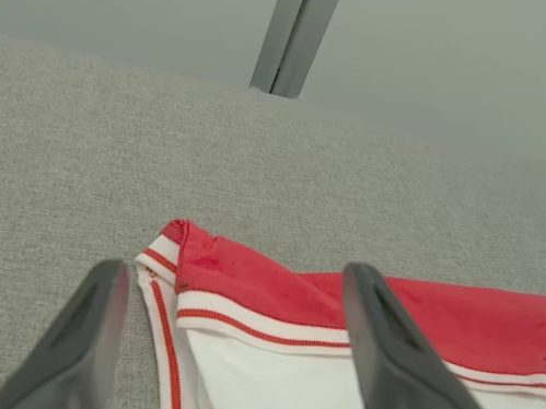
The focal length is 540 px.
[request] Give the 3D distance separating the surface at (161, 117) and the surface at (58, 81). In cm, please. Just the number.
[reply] 7.6
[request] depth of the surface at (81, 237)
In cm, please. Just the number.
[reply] 24.1
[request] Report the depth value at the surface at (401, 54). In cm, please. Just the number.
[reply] 77.3
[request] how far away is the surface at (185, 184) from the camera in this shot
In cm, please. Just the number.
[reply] 29.9
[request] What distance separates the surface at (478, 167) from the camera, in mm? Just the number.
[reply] 466
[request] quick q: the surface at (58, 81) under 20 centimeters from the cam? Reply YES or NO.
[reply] NO
